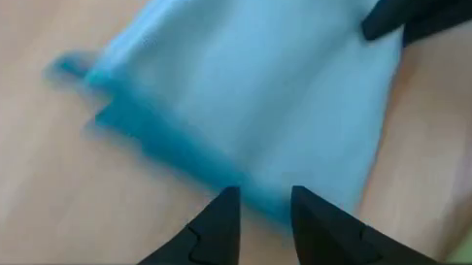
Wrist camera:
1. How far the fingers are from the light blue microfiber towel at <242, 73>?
54 mm
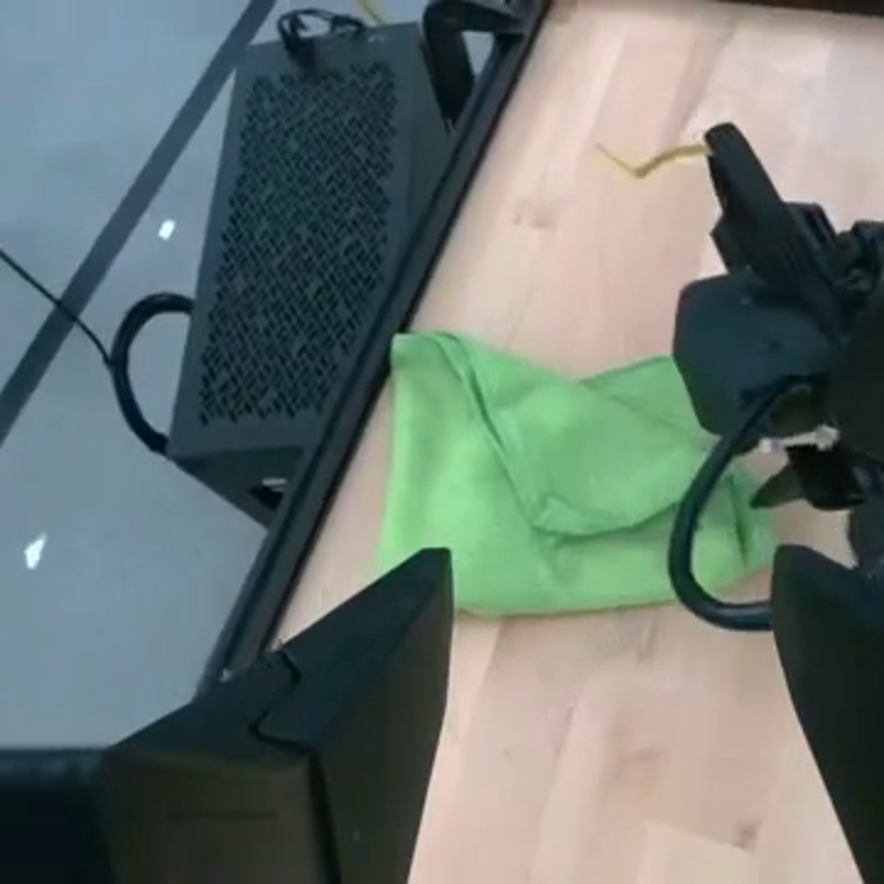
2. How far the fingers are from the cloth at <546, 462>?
295 mm
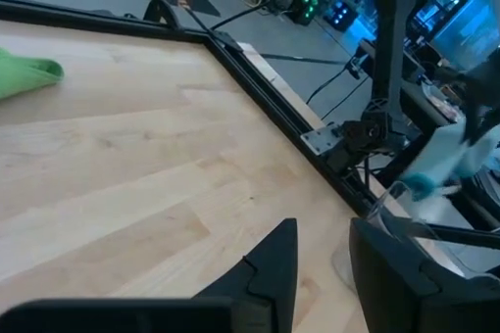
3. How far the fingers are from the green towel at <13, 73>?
357 mm
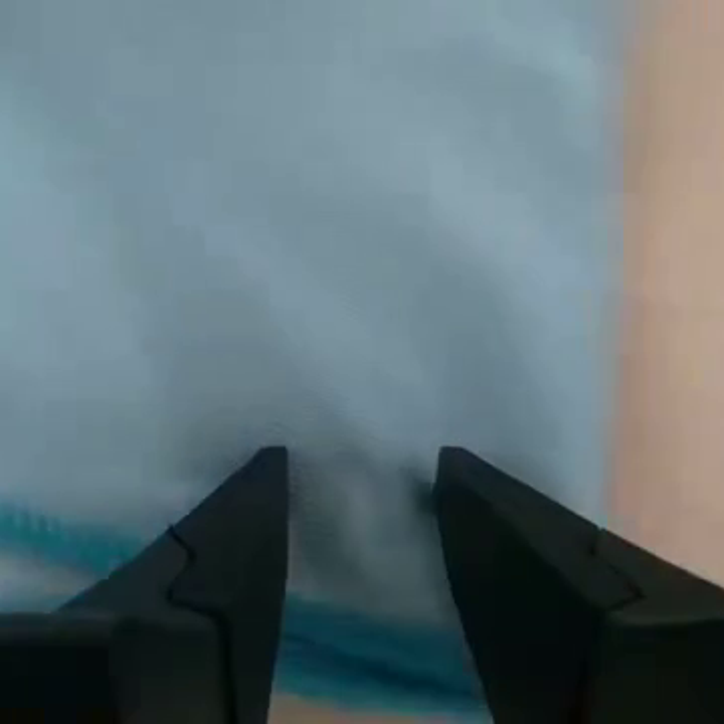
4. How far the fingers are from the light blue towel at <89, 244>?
63 mm
